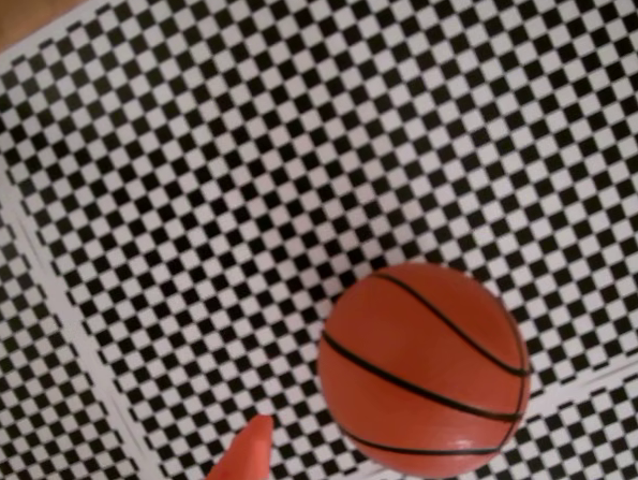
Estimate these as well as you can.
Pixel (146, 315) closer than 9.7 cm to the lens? No
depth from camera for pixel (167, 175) 14.9 cm
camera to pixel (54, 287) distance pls 15.6 cm
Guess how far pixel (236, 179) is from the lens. 15.0 cm
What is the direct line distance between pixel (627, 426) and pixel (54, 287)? 24.8 cm
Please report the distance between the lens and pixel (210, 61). 14.4 cm
